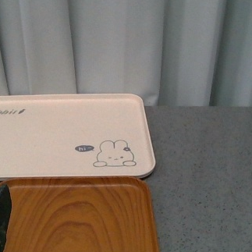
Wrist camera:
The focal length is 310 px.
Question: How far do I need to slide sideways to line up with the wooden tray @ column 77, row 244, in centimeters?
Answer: It's 4.5 cm to the left.

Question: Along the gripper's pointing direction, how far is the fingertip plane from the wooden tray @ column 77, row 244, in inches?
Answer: Estimated 6.6 in.

